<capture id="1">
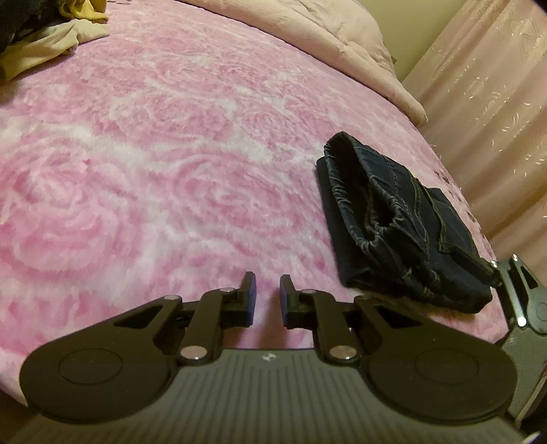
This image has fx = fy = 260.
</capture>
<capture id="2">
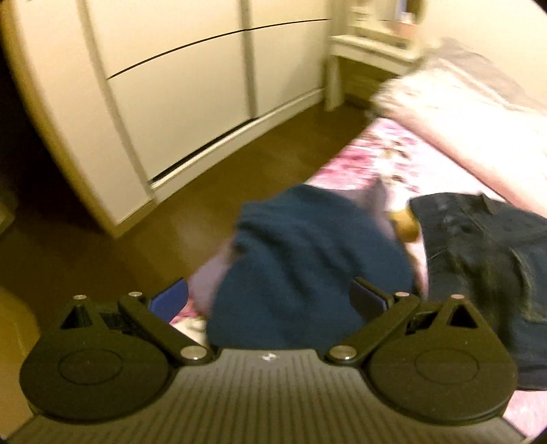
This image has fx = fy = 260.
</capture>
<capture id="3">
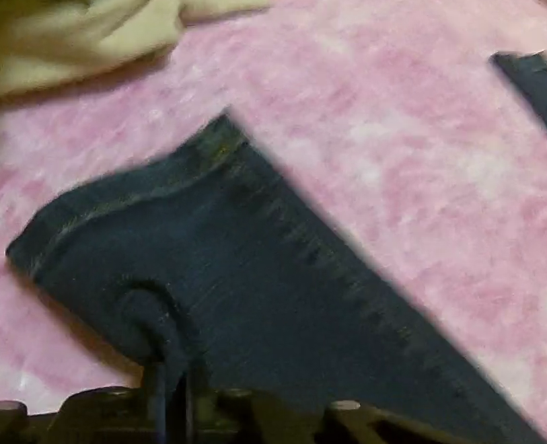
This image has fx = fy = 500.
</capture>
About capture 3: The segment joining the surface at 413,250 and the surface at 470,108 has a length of 17.9 cm.
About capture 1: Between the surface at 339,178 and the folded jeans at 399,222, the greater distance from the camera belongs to the surface at 339,178.
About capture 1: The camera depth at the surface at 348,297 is 19.2 cm.
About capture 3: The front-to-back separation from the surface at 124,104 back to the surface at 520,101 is 17.2 cm.
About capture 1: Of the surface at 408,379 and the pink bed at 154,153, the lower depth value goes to the surface at 408,379.
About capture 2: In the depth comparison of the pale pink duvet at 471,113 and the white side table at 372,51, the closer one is the pale pink duvet.
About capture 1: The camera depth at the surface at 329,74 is 76.3 cm.
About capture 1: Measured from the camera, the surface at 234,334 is 13.3 cm away.
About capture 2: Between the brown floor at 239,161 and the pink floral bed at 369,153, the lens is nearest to the pink floral bed.
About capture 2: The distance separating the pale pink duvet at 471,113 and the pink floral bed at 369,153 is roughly 70.2 cm.
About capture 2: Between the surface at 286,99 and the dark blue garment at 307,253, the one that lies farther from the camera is the surface at 286,99.
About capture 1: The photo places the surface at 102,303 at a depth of 11.0 cm.
